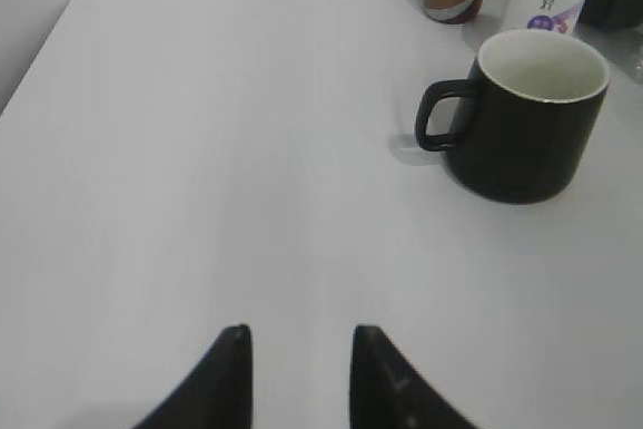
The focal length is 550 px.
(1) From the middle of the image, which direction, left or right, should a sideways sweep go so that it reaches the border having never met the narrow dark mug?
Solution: left
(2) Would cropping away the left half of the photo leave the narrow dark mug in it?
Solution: yes
